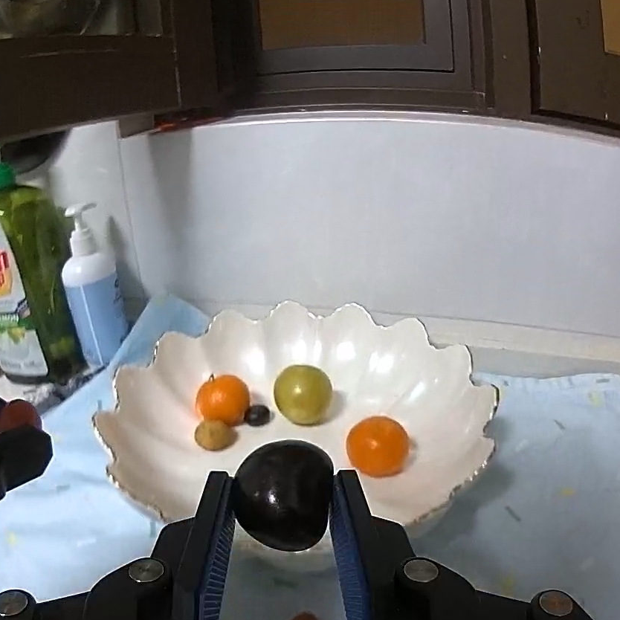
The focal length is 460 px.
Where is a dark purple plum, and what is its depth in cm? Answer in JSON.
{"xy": [285, 493], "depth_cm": 10.8}
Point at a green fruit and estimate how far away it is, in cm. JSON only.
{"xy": [302, 392], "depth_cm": 36.1}
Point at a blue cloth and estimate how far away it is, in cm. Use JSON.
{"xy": [572, 465], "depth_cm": 30.5}
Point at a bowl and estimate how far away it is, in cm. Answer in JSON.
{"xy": [453, 384], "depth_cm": 34.3}
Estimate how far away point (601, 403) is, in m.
0.34
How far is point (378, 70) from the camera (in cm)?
44.8
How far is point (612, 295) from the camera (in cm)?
35.7
